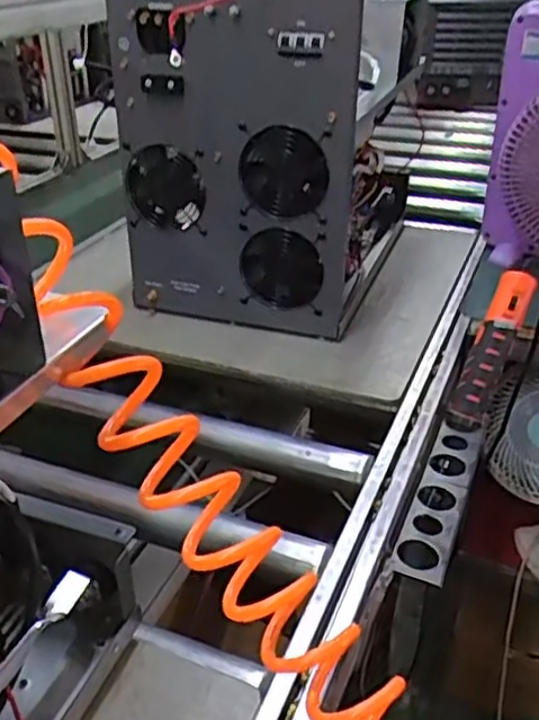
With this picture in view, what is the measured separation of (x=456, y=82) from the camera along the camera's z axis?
188.8 cm

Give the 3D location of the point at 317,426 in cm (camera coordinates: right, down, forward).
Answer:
(7.8, 10.7, 117.9)

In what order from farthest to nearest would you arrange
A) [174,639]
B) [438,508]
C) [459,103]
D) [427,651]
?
[459,103] > [427,651] > [438,508] > [174,639]

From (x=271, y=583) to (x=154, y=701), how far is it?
186 mm

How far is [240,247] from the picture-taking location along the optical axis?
0.941 meters

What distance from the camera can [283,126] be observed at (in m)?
0.836

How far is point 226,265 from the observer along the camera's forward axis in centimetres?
96.2

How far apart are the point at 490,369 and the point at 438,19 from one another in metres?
1.173

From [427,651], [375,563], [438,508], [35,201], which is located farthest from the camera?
[35,201]

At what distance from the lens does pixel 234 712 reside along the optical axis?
51.6 centimetres

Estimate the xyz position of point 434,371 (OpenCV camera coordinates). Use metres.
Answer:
(0.208, 0.015, 0.935)

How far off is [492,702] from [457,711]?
63mm

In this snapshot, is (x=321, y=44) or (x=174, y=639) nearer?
(x=174, y=639)

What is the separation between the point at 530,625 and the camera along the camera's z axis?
117.9 cm

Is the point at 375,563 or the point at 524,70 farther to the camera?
the point at 524,70

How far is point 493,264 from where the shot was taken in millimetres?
1139

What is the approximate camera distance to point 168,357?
0.964 meters

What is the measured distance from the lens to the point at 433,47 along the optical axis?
1830mm

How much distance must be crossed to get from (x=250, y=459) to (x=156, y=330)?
0.255m

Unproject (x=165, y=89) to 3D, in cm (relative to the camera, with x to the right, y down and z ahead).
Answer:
(-12.0, -31.2, 85.8)

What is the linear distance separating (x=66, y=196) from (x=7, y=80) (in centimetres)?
45.7

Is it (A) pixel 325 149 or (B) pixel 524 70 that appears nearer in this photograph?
(A) pixel 325 149

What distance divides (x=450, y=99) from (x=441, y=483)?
136.7 centimetres
